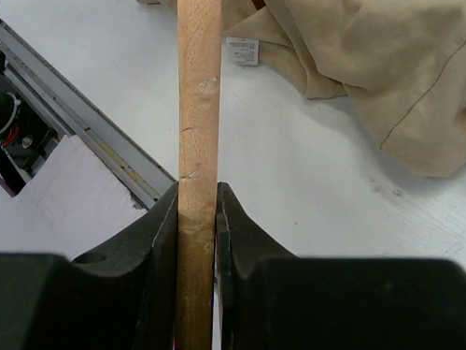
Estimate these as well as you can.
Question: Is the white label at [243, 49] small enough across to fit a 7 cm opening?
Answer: yes

